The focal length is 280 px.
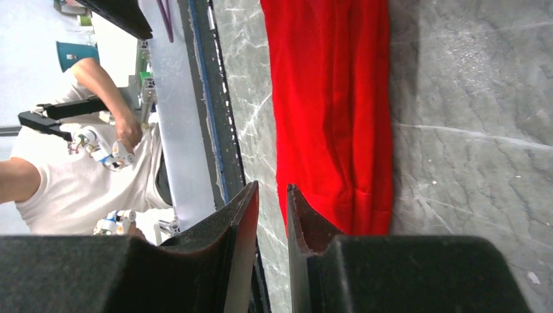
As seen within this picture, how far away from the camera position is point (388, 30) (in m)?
0.137

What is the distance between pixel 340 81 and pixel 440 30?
0.047 metres

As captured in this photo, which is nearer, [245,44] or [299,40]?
[299,40]

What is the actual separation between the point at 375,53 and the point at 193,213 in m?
0.528

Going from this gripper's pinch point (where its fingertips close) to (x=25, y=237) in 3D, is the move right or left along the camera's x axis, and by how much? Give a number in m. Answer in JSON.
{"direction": "left", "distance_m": 0.025}

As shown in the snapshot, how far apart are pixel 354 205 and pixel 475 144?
2.45 inches

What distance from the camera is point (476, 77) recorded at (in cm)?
11.1

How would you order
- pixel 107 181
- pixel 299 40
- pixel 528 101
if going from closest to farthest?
pixel 528 101 → pixel 299 40 → pixel 107 181

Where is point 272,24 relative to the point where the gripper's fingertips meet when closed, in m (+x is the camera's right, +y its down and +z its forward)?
(-0.001, -0.112, 0.052)

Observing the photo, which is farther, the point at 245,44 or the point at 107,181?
the point at 107,181

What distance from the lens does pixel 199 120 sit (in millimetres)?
436

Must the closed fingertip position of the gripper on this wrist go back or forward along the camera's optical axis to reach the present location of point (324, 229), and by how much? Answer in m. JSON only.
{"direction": "back", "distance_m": 0.063}

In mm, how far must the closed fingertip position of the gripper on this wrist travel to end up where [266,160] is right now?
126

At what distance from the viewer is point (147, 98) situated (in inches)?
33.66

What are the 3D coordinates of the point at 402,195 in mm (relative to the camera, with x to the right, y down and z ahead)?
(63, 21, 148)

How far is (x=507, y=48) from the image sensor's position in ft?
0.333

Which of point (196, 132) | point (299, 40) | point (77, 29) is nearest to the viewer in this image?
point (299, 40)

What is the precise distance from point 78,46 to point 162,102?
2.322 m

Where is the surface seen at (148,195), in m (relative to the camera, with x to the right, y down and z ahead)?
(-0.498, 0.150, 1.054)

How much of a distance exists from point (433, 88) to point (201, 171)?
0.407 metres

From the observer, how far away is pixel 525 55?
0.319 feet

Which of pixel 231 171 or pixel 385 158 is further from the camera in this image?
pixel 231 171

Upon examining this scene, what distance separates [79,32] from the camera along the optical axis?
248.7cm

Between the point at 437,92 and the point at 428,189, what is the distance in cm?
4.5

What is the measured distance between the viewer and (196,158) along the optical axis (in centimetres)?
48.6

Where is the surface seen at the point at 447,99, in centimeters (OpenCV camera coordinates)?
(7.2, -2.4, 12.2)

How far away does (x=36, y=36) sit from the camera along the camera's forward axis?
234.4 cm
